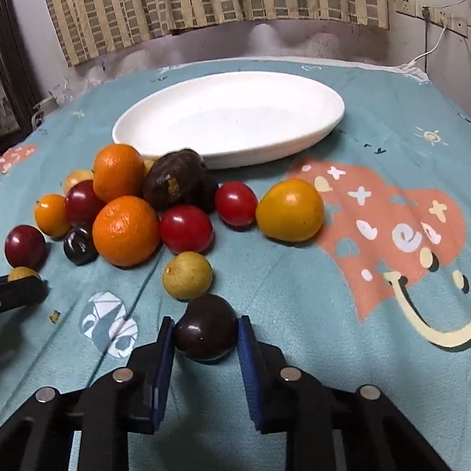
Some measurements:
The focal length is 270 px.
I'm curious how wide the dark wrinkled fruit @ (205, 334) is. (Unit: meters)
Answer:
roughly 0.026 m
